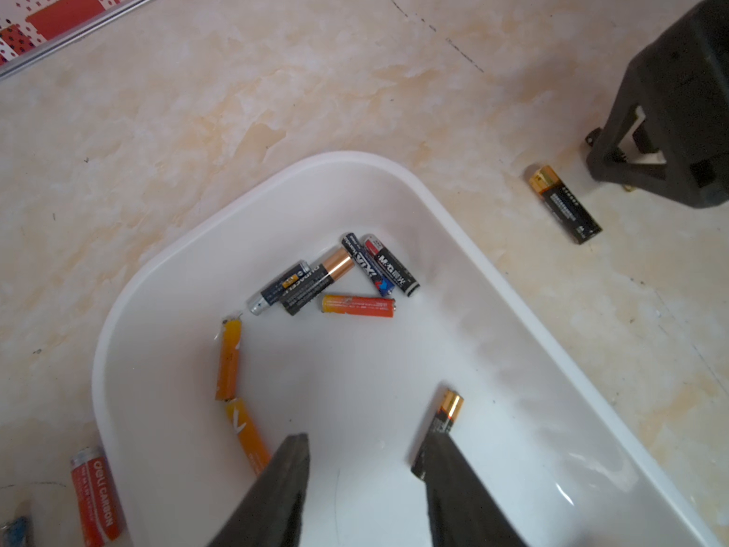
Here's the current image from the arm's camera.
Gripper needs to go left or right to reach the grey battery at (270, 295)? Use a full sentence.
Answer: Relative to the end effector, the grey battery at (270, 295) falls on the left.
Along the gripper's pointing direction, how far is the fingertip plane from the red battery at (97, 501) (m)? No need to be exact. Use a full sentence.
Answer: Only counting the approach direction, the red battery at (97, 501) is forward of the fingertip plane by 0.04 meters.
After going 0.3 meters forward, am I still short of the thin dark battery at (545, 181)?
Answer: No.
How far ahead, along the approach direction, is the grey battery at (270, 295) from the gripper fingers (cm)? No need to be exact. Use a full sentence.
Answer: In the pointing direction, the distance still to close between the jaws and the grey battery at (270, 295) is 10 centimeters.
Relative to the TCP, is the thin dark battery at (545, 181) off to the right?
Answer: Yes.
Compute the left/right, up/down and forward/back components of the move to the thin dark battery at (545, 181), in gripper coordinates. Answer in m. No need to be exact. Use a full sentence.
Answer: Shift 0.11 meters to the right, 0.05 meters up and 0.14 meters forward.
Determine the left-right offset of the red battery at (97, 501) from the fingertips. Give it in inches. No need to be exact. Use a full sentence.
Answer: The left/right displacement of the red battery at (97, 501) relative to the tool tip is 6 inches to the left.
